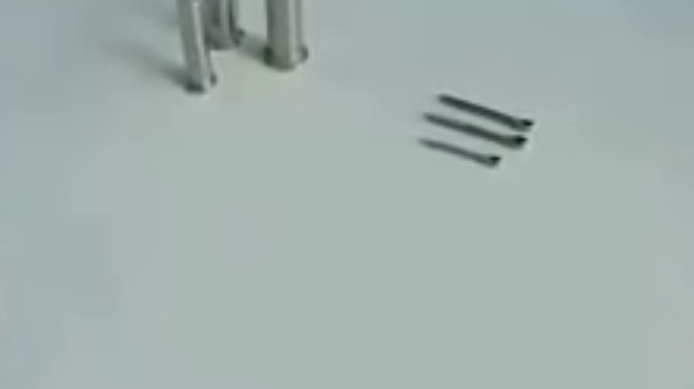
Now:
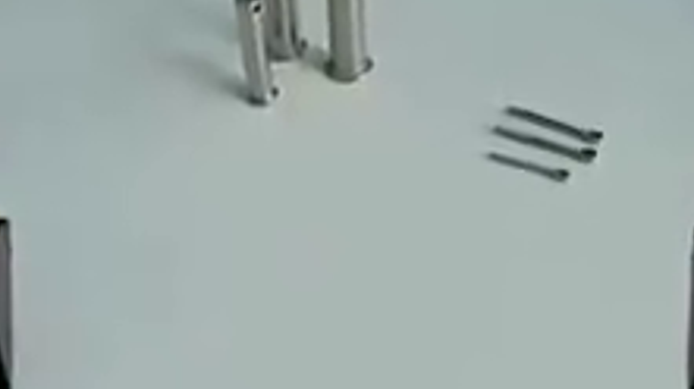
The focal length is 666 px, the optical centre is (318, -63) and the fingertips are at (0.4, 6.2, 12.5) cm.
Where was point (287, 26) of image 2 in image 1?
[225, 15]
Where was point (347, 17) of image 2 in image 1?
[284, 6]
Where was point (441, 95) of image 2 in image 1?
[376, 84]
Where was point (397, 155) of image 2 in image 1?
[333, 141]
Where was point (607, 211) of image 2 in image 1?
[542, 201]
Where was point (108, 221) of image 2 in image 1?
[53, 206]
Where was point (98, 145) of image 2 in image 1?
[42, 132]
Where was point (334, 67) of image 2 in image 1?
[271, 55]
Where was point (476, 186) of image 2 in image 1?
[412, 174]
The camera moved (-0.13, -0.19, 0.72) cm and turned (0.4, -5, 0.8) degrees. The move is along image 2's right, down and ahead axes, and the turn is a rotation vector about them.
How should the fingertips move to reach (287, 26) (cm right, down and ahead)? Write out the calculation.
Same point in image 1: (225, 15)
Lens distortion: small
Corrected for the turn = (225, 15) rotated by (-0.4, 5, -0.8) degrees = (285, 20)
Disparity in y = 20 − 26 = -6 px, too small to triangulate
Depth ≈ 37.9 cm
Right of the camera = (x − centre x) × depth ÷ focal length = (287 − 318) × 37.9 ÷ 666 = -1.8 cm
Down from the camera = (y − centre y) × depth ÷ focal length = (26 − (-63)) × 37.9 ÷ 666 = 5.1 cm
Offset = (right, down, depth) − fingertips = (-1.8, 5.1, 37.9) − (0.4, 6.2, 12.5) = (-2.2, -1.1, 25.4) cm
Between the fingers? no
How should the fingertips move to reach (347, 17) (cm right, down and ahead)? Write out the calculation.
Same point in image 1: (284, 6)
Lens distortion: small
Corrected for the turn = (284, 6) rotated by (-0.4, 5, -0.8) degrees = (343, 11)
Disparity in y = 11 − 17 = -6 px, too small to triangulate
Depth ≈ 35.0 cm
Right of the camera = (x − centre x) × depth ÷ focal length = (347 − 318) × 35.0 ÷ 666 = 1.5 cm
Down from the camera = (y − centre y) × depth ÷ focal length = (17 − (-63)) × 35.0 ÷ 666 = 4.2 cm
Offset = (right, down, depth) − fingertips = (1.5, 4.2, 35.0) − (0.4, 6.2, 12.5) = (1.1, -2.0, 22.5) cm
Between the fingers? no
